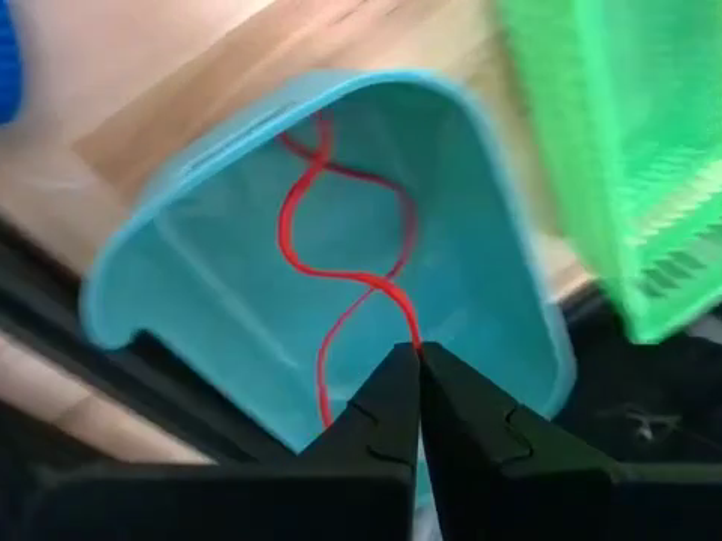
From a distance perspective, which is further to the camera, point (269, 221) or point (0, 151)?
point (269, 221)

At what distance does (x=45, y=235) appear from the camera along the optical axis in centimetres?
15.5

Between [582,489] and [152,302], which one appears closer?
[582,489]

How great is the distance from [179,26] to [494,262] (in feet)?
0.40

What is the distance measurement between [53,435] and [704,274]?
26.7 centimetres

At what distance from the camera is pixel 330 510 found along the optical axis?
0.116ft

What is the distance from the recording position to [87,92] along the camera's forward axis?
5.46 inches

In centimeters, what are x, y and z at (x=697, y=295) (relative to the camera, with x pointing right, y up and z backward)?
(13.5, -1.0, -19.1)

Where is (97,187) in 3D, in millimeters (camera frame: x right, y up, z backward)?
(-82, 26, -153)

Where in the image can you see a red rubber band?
(361, 277)

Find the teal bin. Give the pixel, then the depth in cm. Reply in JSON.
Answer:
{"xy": [191, 286], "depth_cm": 16.5}

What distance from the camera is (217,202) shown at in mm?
164

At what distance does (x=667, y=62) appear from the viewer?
195mm

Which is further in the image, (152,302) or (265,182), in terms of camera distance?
(265,182)

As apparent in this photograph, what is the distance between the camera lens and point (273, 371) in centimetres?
19.5

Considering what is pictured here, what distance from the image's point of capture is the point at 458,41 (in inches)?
6.42

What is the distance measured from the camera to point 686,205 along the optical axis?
21.8 cm

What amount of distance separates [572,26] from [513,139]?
75 mm

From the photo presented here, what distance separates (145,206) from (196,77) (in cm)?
6.1
